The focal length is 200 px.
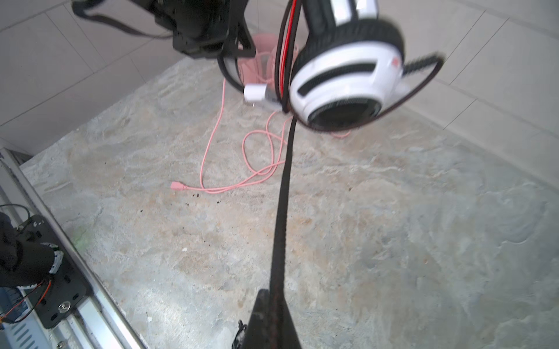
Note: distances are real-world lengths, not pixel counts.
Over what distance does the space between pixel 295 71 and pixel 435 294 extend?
41.1cm

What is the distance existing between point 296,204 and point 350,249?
12.6 cm

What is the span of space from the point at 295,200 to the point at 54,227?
475mm

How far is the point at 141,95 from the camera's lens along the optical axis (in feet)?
1.736

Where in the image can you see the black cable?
(281, 211)

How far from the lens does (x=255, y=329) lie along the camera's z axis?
0.069m

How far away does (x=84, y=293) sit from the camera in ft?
1.076

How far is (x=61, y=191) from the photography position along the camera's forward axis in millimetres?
416

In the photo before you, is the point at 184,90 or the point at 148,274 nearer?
the point at 148,274

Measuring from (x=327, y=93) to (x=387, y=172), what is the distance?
348 millimetres

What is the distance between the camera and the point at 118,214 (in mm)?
396

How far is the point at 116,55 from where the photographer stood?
0.516 meters

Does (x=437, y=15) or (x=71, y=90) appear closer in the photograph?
(x=437, y=15)

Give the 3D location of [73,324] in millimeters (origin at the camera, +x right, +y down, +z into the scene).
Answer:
(-318, 206, 317)

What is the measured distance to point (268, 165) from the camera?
0.431 meters

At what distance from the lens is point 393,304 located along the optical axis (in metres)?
0.332

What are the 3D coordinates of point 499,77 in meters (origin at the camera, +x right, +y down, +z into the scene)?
(0.455, -0.205, 0.391)

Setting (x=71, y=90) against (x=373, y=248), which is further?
(x=71, y=90)
